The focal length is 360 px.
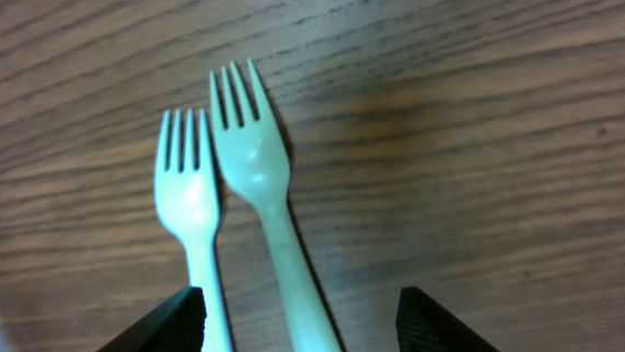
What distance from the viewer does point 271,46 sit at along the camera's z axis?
0.436 feet

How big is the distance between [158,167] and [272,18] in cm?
7.2

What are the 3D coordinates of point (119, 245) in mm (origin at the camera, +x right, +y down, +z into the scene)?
(-88, 32, 157)

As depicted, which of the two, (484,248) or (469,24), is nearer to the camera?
(469,24)

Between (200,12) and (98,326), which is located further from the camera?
(98,326)

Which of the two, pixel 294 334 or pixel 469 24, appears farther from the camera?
pixel 294 334

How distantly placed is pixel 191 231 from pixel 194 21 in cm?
8.2

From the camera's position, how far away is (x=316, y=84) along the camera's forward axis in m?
0.14

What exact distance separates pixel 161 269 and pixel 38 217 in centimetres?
6.1

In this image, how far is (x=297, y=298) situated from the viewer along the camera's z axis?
152mm

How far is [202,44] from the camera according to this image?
13.4 cm

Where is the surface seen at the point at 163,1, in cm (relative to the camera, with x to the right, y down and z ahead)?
(-5.6, -6.5, 13.0)

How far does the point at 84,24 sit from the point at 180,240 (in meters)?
0.09

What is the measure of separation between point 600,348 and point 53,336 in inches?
10.02

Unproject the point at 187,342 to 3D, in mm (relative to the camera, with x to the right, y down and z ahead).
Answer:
(-30, 40, 83)

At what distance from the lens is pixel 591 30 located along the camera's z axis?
0.419 ft

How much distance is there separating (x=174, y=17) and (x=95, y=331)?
0.15 meters

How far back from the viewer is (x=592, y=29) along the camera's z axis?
0.13 meters

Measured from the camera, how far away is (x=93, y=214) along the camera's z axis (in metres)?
0.15

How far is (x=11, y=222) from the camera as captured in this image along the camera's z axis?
0.16 metres

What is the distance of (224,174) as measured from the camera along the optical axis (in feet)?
0.44
